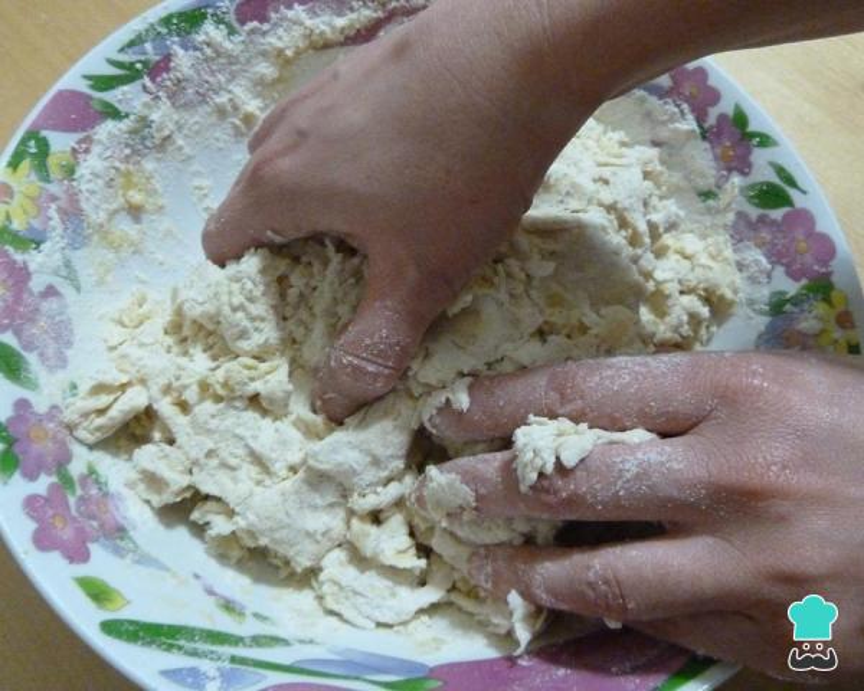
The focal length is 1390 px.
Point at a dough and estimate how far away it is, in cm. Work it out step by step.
Position in the image: (366, 468)
Edge pixels: (153, 503), (729, 215)
Apparent span = sqrt((729 - 153)**2 + (503 - 215)**2) = 644 px
Actual span ~ 19.5 cm
Distance = focal length * actual span / apparent span = 1390 * 19.5 / 644 = 42.1 cm
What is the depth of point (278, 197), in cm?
41.0
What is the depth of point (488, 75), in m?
0.370
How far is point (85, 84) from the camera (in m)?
0.433
